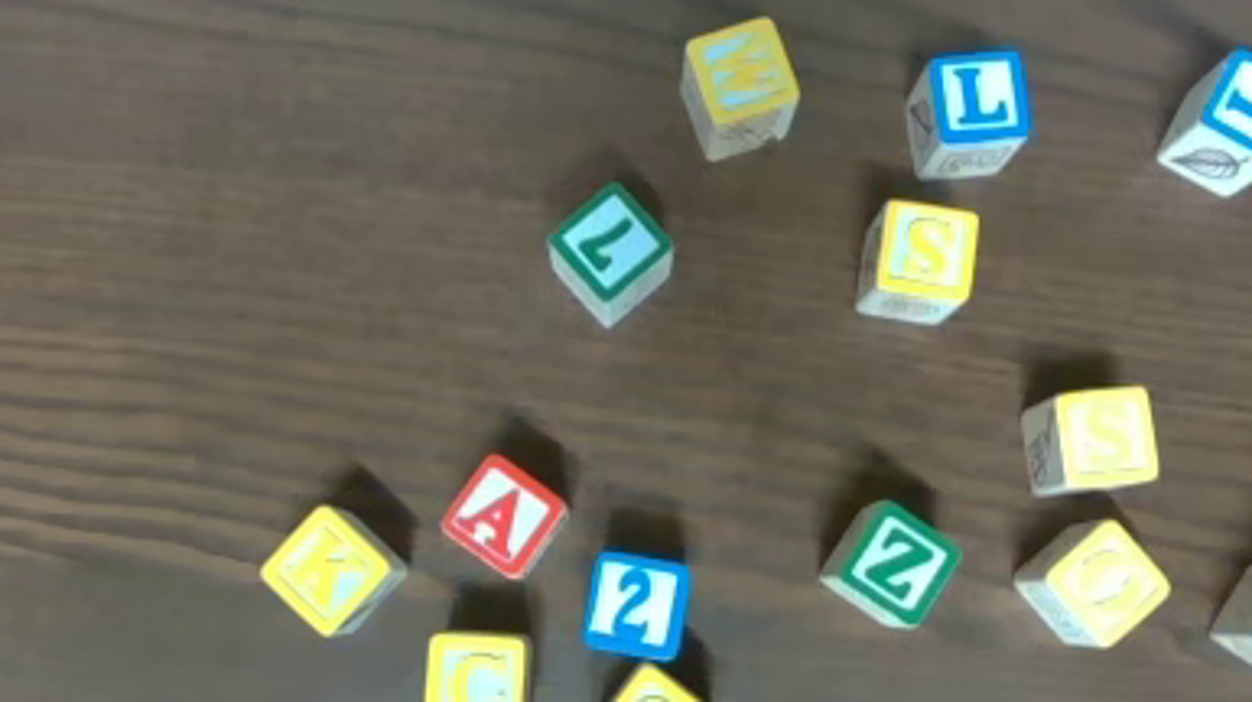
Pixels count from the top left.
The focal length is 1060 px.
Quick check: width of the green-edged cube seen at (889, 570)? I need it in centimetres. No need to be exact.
~3 centimetres

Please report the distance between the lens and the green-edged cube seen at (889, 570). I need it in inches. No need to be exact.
~13 inches

